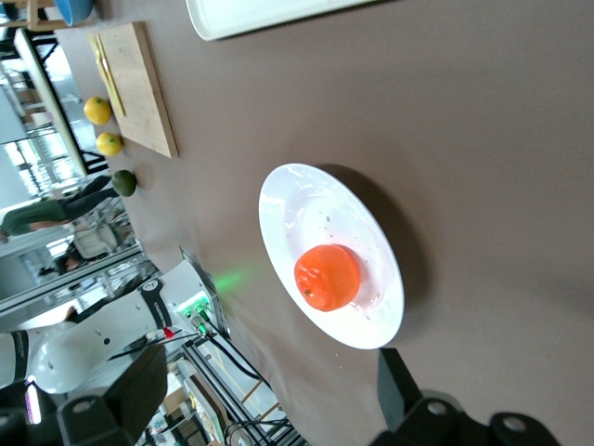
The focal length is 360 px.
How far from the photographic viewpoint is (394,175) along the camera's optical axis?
0.302 metres

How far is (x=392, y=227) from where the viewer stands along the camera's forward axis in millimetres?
327

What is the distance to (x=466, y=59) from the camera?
0.222 m

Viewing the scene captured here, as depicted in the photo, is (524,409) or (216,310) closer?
(524,409)

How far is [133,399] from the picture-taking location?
11.9 centimetres

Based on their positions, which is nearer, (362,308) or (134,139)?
(362,308)

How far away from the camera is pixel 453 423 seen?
0.098 m

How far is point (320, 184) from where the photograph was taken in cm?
35.3

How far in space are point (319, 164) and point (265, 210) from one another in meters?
0.104

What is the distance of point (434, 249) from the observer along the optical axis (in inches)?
11.79

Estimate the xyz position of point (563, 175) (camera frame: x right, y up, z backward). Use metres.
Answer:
(0.152, 0.028, -0.205)

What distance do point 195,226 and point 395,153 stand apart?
593 millimetres

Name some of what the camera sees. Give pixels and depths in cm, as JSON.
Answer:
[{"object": "orange", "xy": [327, 277], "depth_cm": 36.1}, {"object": "plate", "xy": [297, 204], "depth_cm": 41.8}]

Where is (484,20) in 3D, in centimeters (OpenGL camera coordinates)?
(10.8, 11.8, -20.6)

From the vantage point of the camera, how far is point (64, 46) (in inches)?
44.99

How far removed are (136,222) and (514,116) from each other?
4.496 feet

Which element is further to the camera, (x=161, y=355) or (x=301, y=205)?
(x=301, y=205)

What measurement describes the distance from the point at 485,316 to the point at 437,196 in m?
0.104
